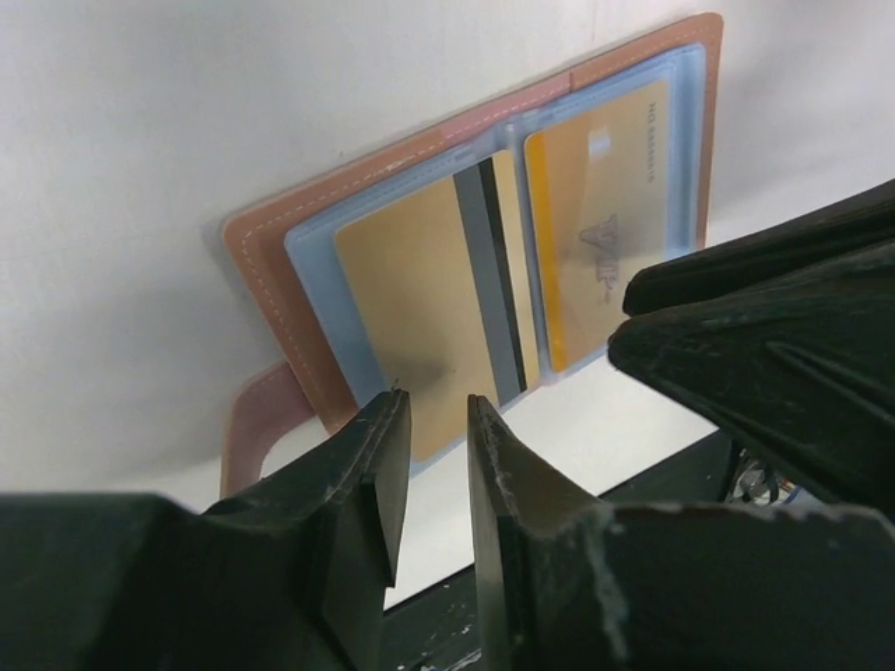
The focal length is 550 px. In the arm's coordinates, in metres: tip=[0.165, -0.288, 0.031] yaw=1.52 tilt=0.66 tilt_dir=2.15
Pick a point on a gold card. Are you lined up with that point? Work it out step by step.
Gold card: at (597, 167)
Spot straight below the gripper: (411, 374)
Error right in the image ~ 0.064 m
Error up in the image ~ 0.052 m
Image right, in the arm's axes = (cos(yaw), sin(yaw)) = (cos(1.52), sin(1.52)) = (0.051, 0.999)
Image up, in the arm's axes = (-sin(yaw), cos(yaw)) = (-0.999, 0.051)
Move = error right * image right + error up * image up = 0.064 * (0.051, 0.999) + 0.052 * (-0.999, 0.051) = (-0.049, 0.067) m
New position = tip + move = (0.165, -0.288) + (-0.049, 0.067) = (0.116, -0.221) m
Length of the move = sqrt((-0.049)**2 + 0.067**2) = 0.083 m
Lined up (within 0.02 m)? 0.083 >= 0.02, so no
